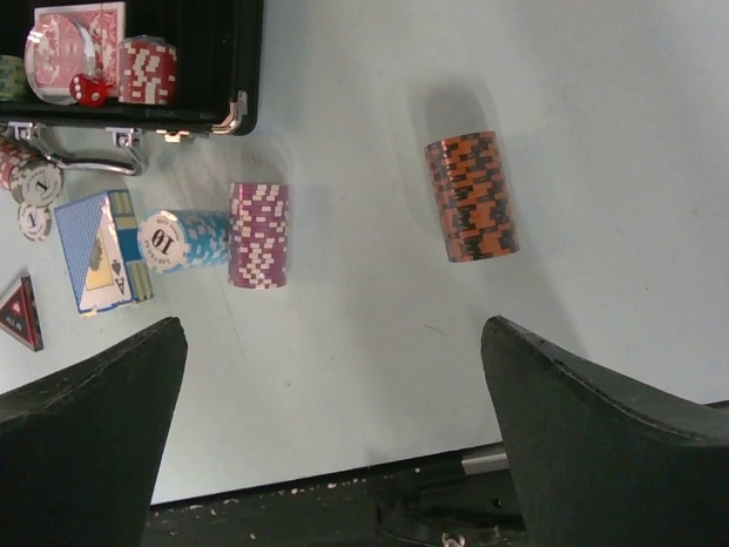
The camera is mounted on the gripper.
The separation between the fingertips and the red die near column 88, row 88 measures 0.306 meters.
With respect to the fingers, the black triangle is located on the left.
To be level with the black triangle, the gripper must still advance 0.183 meters.
